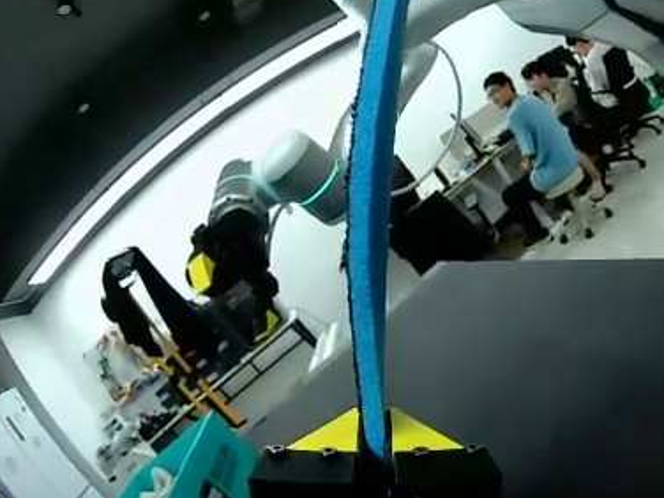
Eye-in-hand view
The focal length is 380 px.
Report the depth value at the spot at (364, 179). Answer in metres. Close to 0.078 metres.
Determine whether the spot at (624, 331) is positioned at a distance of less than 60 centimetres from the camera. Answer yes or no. Yes.
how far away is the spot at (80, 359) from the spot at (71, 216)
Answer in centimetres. That's roughly 140.1 centimetres.
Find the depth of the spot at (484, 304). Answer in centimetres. It's about 59.8 centimetres away.
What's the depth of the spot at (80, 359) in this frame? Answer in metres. About 2.955 metres.
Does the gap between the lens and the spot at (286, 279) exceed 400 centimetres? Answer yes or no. No.
